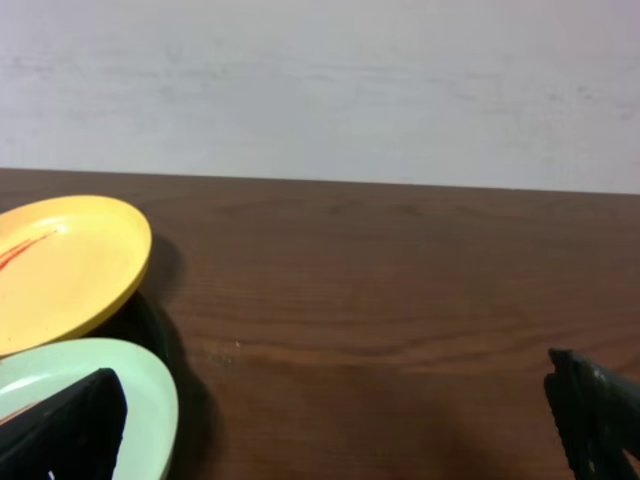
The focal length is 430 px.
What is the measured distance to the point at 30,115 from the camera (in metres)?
0.57

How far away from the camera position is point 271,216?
19.95 inches

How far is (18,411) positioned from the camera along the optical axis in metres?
0.27

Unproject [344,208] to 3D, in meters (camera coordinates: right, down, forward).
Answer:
(0.030, -0.038, 0.530)

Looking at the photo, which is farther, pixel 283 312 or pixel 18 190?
pixel 18 190

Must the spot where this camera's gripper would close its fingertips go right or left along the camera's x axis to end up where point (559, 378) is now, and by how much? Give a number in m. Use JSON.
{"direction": "right", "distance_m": 0.047}

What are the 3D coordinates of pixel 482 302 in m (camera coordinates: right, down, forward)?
(0.145, 0.055, 0.385)

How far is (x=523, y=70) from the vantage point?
19.97 inches

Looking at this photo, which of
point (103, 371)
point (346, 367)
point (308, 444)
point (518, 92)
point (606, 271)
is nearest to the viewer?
point (103, 371)

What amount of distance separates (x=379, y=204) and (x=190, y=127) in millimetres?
267

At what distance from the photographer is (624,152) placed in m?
0.55

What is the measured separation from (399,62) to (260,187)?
23.2 centimetres

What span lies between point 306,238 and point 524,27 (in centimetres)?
34.4

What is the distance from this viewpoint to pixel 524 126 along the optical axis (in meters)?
0.54

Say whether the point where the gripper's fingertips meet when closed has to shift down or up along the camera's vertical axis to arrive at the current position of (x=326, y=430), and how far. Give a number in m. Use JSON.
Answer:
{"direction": "down", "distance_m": 0.087}

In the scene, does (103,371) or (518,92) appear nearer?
(103,371)

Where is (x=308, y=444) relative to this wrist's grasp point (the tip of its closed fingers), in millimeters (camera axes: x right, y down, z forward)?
(-8, 93, 174)

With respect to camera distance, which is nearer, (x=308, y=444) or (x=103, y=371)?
(x=103, y=371)

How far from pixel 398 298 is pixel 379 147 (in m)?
0.25

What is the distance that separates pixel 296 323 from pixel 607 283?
0.992 ft

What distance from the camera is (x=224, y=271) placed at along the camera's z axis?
41.6cm

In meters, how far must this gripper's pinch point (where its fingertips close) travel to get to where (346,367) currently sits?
0.23

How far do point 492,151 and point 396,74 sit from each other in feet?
0.54

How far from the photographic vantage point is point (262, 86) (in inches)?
21.01

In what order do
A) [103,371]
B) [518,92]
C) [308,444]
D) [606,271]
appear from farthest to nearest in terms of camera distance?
[518,92] > [606,271] > [308,444] > [103,371]

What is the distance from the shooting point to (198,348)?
0.33 m

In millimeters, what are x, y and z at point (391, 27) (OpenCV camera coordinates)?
(82, -244, 492)
